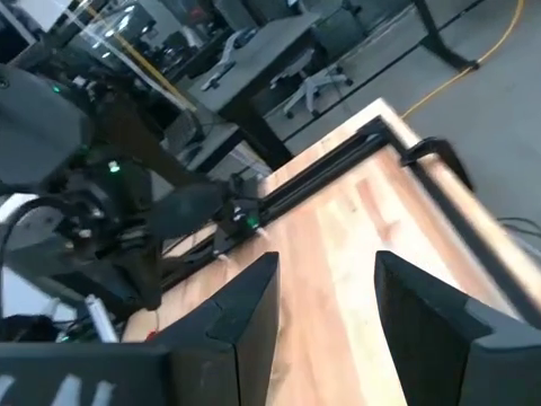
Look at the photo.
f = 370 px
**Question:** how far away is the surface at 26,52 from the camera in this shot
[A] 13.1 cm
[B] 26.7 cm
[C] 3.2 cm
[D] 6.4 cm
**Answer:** B

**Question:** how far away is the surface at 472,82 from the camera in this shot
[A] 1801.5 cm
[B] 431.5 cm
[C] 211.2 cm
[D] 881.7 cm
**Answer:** C

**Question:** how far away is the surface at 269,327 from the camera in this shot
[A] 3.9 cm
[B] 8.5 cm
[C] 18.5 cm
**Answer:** B

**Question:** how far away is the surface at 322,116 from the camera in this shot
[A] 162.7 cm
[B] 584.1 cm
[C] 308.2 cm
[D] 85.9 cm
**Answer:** C

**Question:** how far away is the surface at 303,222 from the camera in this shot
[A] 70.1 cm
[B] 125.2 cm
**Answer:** A

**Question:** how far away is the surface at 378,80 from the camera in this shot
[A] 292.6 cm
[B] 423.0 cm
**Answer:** A

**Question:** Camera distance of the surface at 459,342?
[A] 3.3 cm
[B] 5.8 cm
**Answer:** B

